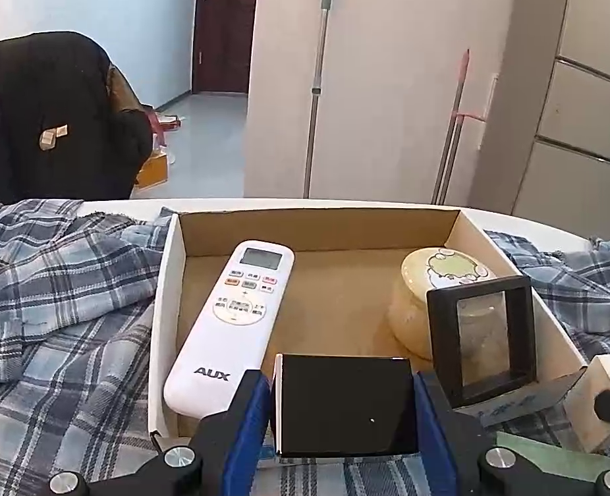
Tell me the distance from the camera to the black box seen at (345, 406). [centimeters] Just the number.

10.7

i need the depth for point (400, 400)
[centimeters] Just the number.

10.8

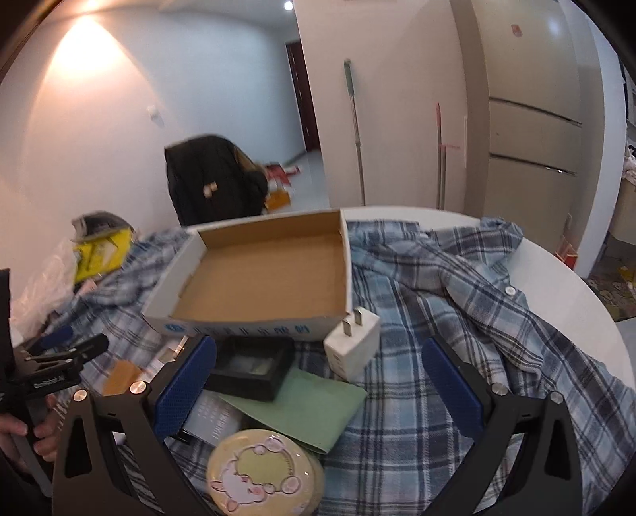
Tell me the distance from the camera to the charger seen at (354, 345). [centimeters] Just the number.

16.6

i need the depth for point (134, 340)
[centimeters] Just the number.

25.2

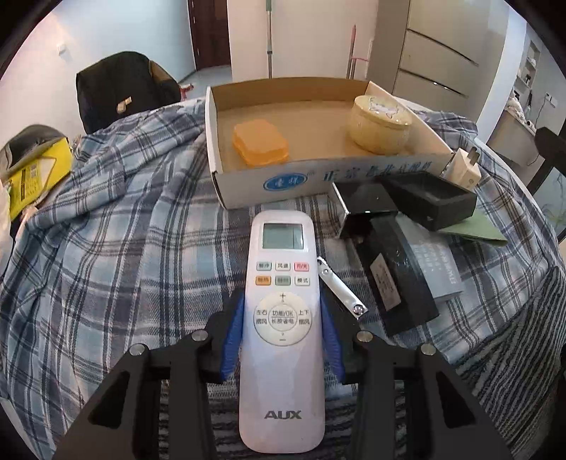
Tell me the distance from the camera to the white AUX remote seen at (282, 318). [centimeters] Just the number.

10.2

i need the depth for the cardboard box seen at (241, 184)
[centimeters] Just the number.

13.9

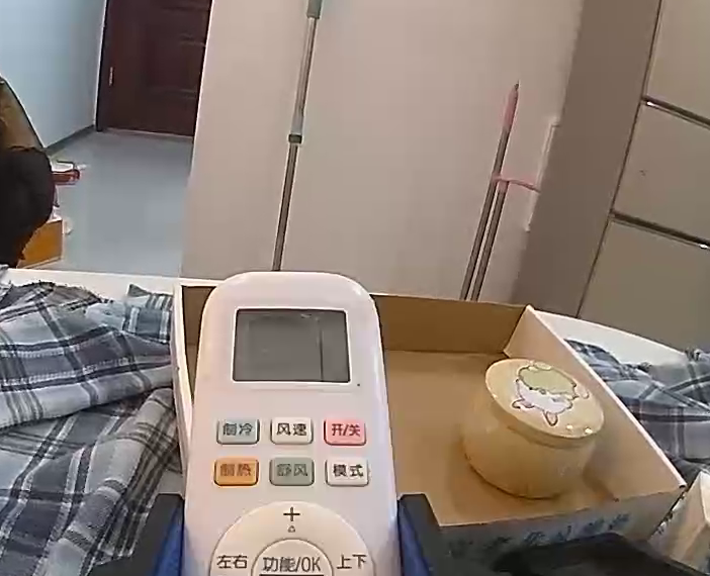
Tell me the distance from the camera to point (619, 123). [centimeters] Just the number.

121.3

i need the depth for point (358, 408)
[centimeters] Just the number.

12.4

